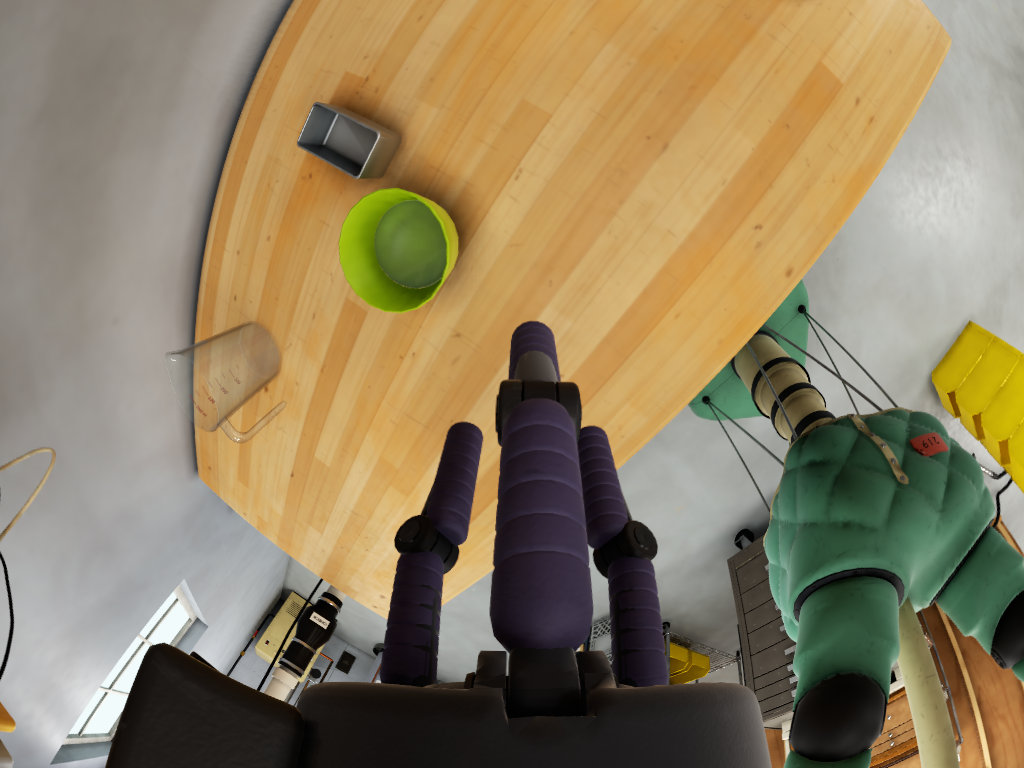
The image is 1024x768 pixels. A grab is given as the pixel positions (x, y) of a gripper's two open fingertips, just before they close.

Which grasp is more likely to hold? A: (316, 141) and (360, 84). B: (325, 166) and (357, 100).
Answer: B

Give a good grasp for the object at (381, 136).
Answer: [[333, 170], [375, 110]]

